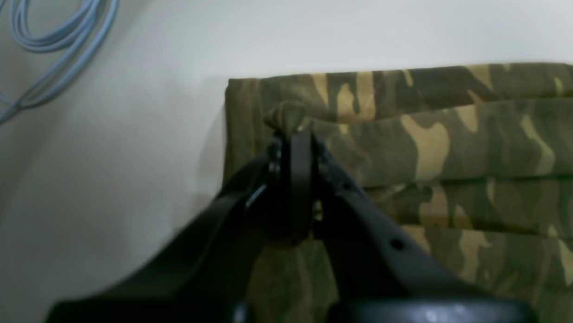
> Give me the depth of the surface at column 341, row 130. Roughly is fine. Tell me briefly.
The distance from the camera to the surface at column 341, row 130 is 14 centimeters.
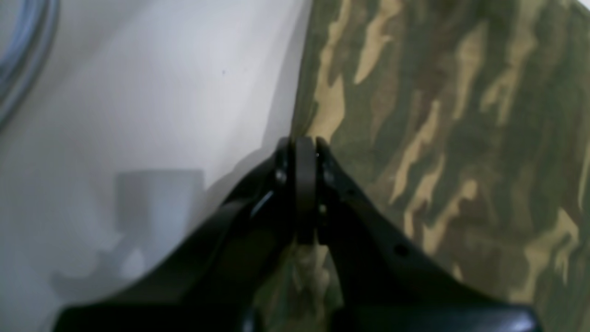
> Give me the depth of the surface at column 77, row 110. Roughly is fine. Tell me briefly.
The distance from the camera to the surface at column 77, row 110 is 14 centimeters.
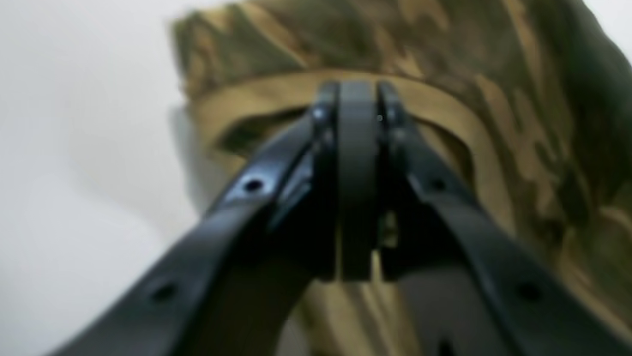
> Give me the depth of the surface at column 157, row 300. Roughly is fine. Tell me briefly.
The distance from the camera to the surface at column 157, row 300 is 6 centimeters.
